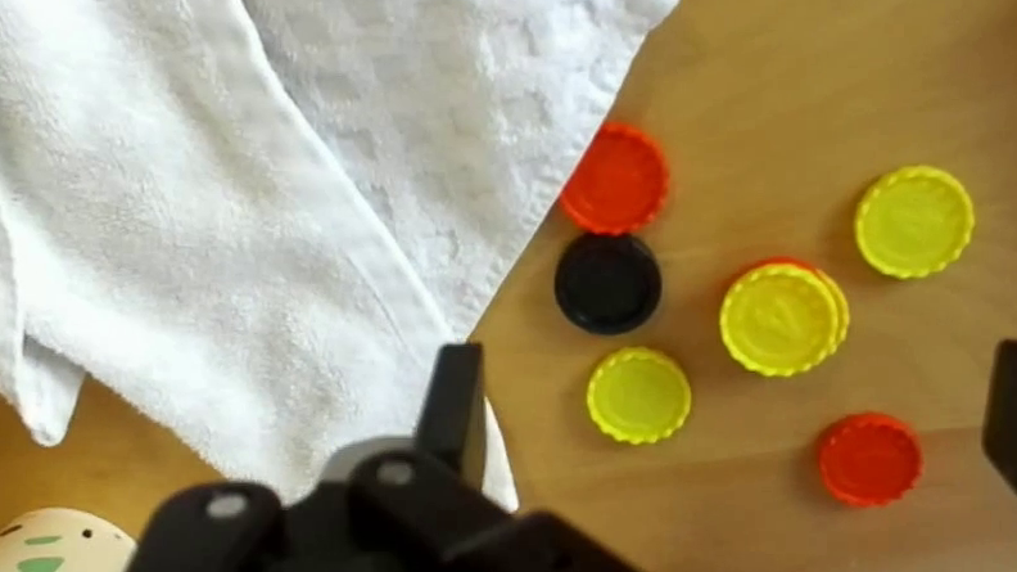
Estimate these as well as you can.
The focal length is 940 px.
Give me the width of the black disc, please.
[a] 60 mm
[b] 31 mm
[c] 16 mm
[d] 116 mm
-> [b]
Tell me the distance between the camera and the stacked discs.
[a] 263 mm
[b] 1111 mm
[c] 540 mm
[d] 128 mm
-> [a]
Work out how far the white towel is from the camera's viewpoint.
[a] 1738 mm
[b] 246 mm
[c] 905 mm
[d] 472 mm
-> [b]
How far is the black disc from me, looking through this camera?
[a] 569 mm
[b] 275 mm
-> [b]
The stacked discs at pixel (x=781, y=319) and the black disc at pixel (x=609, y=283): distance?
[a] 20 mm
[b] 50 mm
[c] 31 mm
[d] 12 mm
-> [b]
